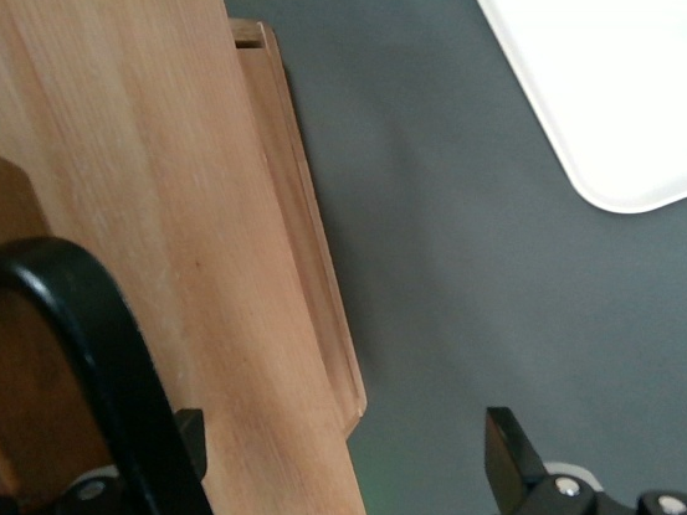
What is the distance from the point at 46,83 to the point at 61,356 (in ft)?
0.237

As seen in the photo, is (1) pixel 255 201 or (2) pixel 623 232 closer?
(1) pixel 255 201

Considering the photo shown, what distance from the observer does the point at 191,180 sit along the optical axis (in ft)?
0.559

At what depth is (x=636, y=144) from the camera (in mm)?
266

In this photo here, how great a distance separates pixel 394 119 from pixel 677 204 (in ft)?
0.615

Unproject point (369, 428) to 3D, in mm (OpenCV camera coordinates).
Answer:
(26, 170, 473)

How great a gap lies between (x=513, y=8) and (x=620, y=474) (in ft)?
1.122

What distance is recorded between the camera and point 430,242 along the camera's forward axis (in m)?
0.362

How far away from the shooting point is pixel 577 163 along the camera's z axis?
284mm

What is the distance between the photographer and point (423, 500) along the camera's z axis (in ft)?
1.551

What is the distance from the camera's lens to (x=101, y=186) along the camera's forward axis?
14.1 centimetres

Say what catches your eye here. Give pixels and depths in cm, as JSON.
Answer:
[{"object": "beige tray", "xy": [637, 66], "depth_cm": 25.2}, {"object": "handle", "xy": [91, 364], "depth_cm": 9.1}]

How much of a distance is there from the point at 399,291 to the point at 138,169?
10.64 inches

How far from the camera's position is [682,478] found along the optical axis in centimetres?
33.0

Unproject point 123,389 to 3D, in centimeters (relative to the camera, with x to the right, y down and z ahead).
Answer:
(-4.2, 2.5, 9.5)

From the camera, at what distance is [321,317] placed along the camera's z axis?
39.4 cm

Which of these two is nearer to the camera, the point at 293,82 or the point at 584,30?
the point at 584,30

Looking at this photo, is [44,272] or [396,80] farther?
[396,80]
